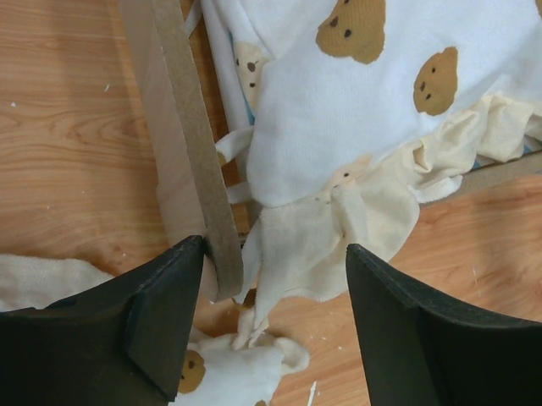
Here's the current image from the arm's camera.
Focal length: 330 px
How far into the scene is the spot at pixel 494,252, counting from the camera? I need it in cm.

43.1 centimetres.

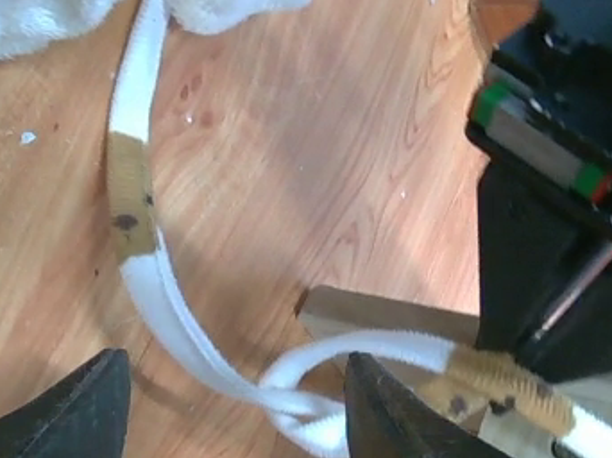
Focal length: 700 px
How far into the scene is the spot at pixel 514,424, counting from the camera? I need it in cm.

19.8 centimetres.

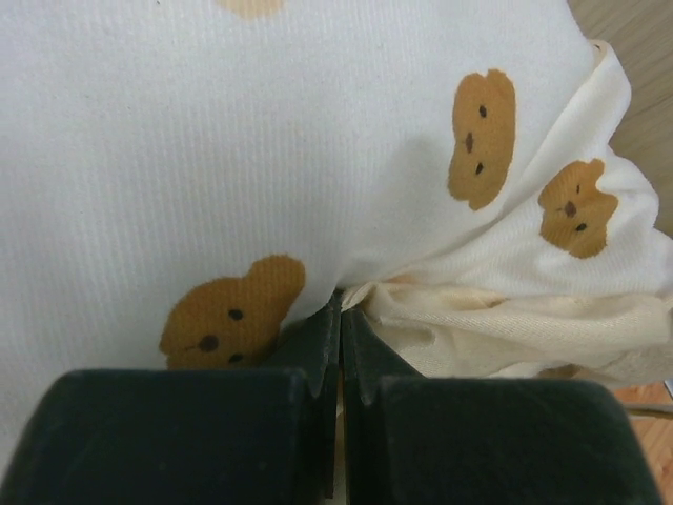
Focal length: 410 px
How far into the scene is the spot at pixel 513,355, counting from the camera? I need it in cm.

14.4 centimetres.

